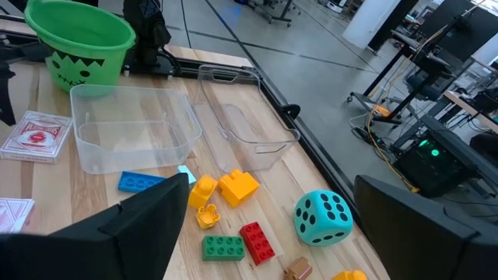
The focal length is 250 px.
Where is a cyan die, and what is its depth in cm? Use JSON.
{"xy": [322, 213], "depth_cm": 45.2}
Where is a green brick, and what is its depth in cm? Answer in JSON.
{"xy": [222, 247], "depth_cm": 39.4}
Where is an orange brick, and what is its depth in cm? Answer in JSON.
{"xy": [237, 183], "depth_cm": 48.3}
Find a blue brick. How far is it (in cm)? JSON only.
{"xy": [135, 182], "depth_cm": 41.9}
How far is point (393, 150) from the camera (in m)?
3.157
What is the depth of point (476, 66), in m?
3.346
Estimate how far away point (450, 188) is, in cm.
264.4
